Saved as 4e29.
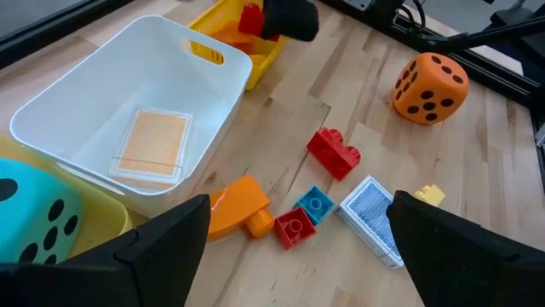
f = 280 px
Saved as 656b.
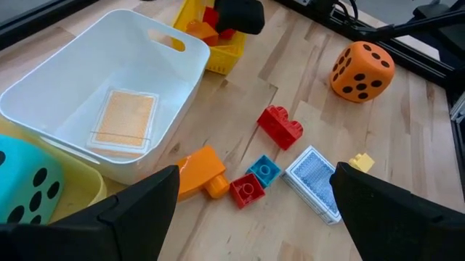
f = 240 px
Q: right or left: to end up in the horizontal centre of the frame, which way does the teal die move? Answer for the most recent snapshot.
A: right
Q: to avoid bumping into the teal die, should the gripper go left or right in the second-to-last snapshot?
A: right
